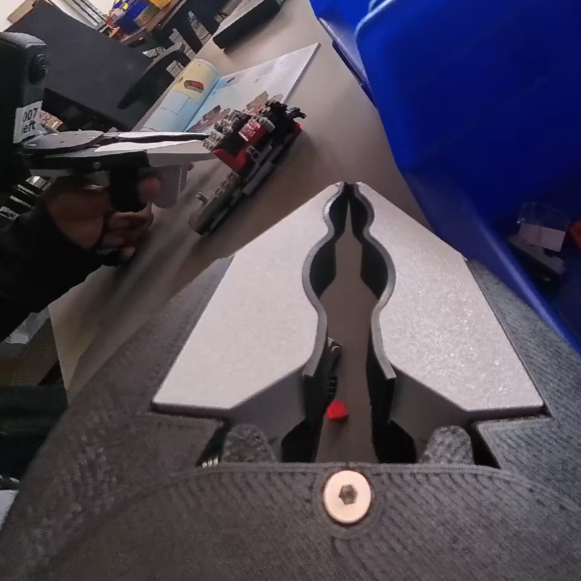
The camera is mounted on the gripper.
camera distance: the model at (254, 143) less than the spot at pixel (89, 393)? -> No.
What's the depth of the spot at pixel (257, 186) in this frame, in centimeters? Number only. -> 31.7
Tell me which of the spot at pixel (55, 118) and the spot at pixel (232, 157) is more distant from the lens. -> spot at pixel (55, 118)
Which one is closer to the lens, the spot at pixel (334, 133) or the spot at pixel (431, 386), in this image? -> spot at pixel (431, 386)
What's the distance from my viewpoint to the spot at pixel (254, 427), in centimeters? Number only. -> 6.6
How far is it from the model at (254, 143) over to the spot at pixel (232, 157), in centimeters? Number only. -> 2.2
